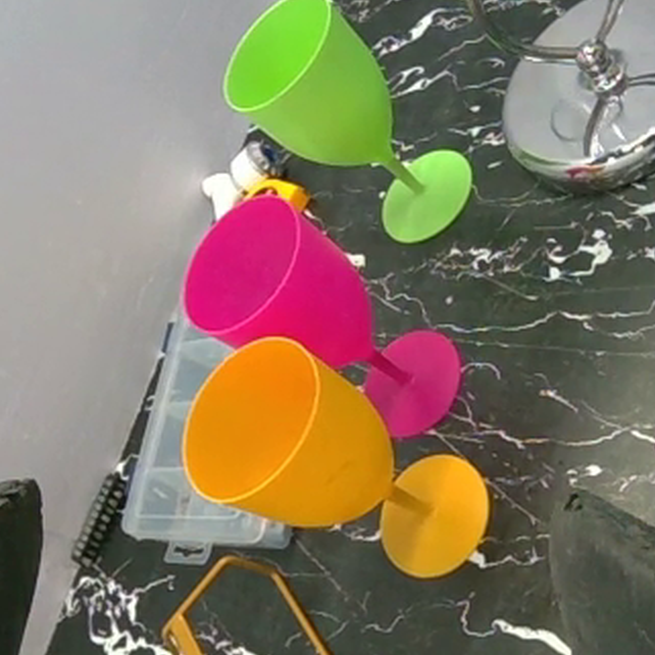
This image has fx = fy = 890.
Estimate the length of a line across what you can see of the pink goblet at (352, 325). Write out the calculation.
Physical span ~ 18.4 cm
Edge pixels: (202, 243), (458, 384)
Apparent span = sqrt((458 - 202)**2 + (384 - 243)**2) = 292 px
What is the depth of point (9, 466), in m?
0.693
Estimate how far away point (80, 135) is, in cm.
71.3
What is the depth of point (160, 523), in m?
0.629
